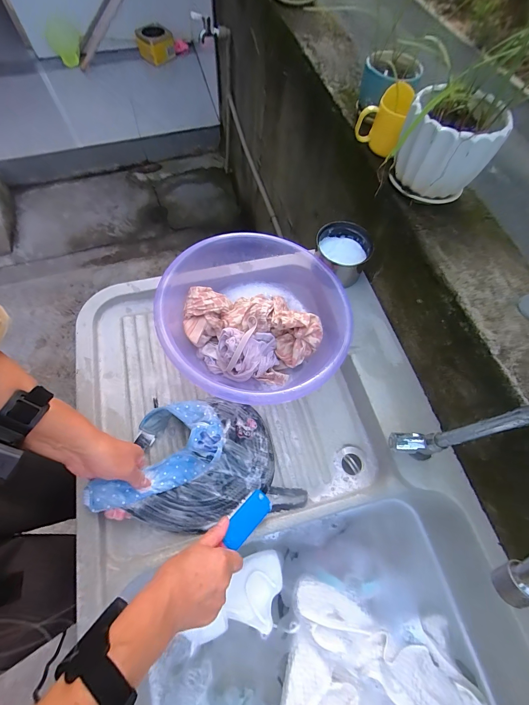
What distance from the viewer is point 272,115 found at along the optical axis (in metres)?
0.896

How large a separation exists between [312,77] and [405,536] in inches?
36.72

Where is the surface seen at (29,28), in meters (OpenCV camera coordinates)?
(-1.319, -1.814, 1.722)

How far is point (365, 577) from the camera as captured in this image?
0.525 metres

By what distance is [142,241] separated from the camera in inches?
62.70

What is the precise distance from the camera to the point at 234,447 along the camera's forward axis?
17.88 inches

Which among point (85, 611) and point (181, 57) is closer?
point (85, 611)

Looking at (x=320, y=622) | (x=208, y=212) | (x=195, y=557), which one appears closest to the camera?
(x=195, y=557)

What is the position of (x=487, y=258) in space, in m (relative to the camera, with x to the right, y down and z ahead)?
(0.331, -0.139, 0.456)

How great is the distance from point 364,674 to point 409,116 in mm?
829

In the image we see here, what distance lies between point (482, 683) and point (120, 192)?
2.164m

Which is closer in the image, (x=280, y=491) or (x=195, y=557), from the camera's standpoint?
(x=195, y=557)

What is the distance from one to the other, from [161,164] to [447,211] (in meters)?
1.723

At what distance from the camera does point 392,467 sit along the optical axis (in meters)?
0.481

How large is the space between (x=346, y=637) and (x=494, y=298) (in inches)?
22.18

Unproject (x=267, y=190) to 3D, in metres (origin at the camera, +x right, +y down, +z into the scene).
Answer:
(0.012, -0.604, 1.142)

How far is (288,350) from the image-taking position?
0.532m

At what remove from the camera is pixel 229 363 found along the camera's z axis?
0.516 meters

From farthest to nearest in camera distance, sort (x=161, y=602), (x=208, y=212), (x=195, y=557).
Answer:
(x=208, y=212), (x=195, y=557), (x=161, y=602)

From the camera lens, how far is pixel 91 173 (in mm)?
1703

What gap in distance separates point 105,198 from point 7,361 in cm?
169.5

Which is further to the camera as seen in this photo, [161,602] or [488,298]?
[488,298]

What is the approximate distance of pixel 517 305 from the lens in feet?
1.391
